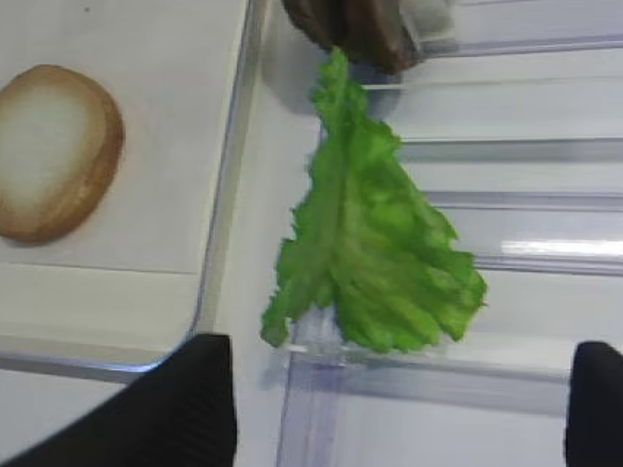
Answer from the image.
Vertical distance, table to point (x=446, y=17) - 0.7in
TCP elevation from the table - 7.2in
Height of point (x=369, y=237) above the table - 2.6in
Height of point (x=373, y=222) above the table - 2.9in
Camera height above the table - 11.8in
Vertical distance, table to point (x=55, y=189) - 0.7in
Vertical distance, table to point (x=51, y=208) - 0.7in
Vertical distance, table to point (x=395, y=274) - 2.0in
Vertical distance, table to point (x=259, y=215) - 0.0in
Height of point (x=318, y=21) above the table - 2.6in
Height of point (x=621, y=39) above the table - 0.0in
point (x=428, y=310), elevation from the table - 1.4in
